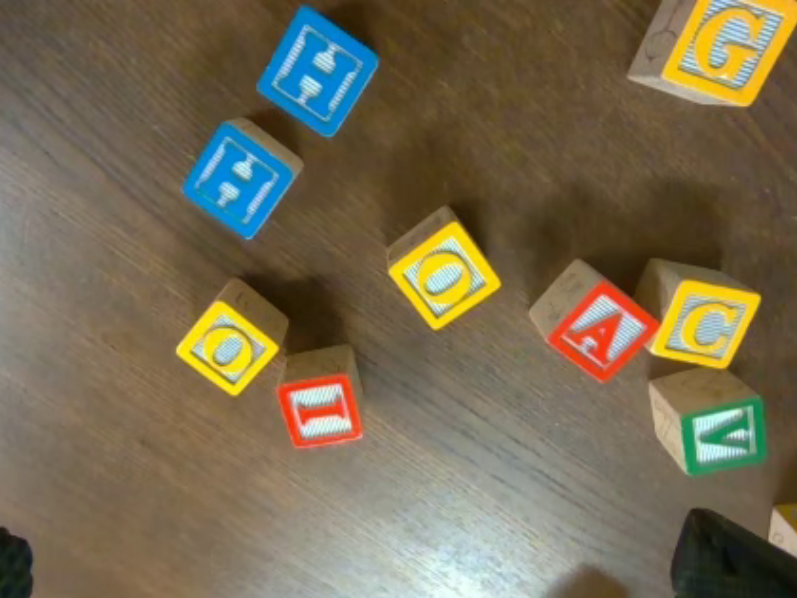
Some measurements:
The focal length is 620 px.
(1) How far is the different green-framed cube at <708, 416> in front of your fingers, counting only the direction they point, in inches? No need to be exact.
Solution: 5 in
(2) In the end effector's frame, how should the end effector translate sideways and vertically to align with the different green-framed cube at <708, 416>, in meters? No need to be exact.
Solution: Right: 0.14 m / down: 0.06 m
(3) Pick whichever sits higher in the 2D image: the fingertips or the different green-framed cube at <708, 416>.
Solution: The different green-framed cube at <708, 416>
